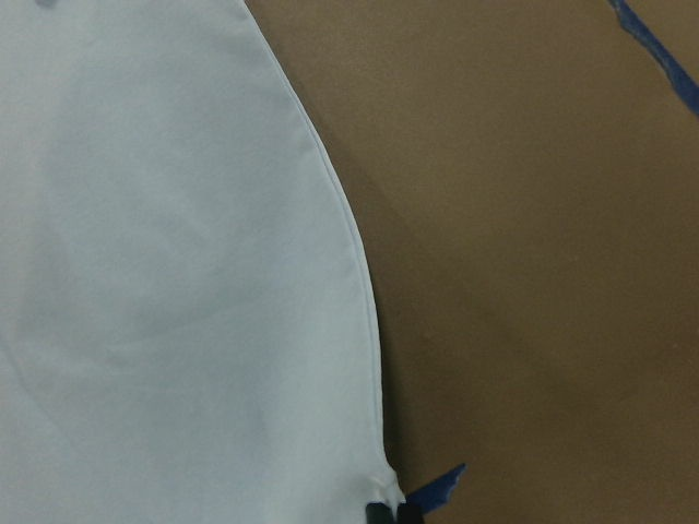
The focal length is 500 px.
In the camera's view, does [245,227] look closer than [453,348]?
No

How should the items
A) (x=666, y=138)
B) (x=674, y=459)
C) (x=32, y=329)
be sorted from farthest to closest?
(x=32, y=329)
(x=666, y=138)
(x=674, y=459)

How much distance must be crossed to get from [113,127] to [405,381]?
209mm

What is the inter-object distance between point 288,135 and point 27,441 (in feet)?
0.661

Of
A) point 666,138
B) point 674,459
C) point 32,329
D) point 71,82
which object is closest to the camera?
point 674,459

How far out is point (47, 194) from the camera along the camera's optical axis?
10.91 inches

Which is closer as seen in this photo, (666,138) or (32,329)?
(666,138)

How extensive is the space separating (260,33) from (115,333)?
17.8cm

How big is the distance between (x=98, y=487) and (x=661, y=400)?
257mm

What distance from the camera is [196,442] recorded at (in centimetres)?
23.7

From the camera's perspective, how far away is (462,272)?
0.775 ft

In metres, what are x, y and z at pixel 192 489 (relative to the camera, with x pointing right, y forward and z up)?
(-0.073, 0.233, -0.106)

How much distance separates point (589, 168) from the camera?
0.778 feet

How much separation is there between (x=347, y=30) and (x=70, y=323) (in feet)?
0.696

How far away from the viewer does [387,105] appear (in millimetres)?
259

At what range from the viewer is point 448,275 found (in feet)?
0.777

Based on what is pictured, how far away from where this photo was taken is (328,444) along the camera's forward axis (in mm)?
213

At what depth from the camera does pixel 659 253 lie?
22.5 cm

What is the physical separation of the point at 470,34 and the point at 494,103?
0.041 meters

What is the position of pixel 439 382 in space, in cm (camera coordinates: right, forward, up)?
(4.0, 22.7, -5.5)

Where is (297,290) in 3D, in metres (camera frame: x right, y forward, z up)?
(-0.026, 0.245, -0.015)

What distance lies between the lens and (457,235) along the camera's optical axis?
24.0cm
